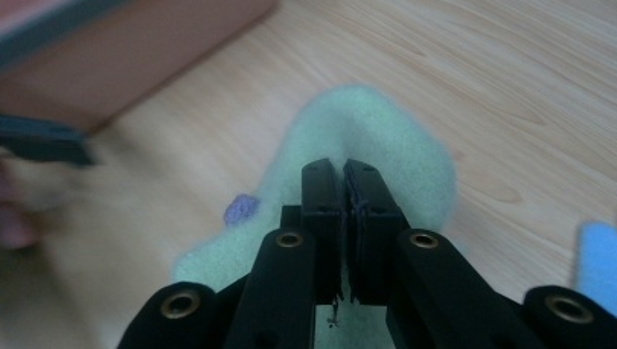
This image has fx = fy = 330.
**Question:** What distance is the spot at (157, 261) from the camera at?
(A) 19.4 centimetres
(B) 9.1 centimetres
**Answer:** A

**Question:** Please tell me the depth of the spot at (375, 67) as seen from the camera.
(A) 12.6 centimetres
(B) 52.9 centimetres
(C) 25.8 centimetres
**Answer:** C

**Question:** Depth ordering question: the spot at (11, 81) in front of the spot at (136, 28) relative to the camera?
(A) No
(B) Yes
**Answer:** B

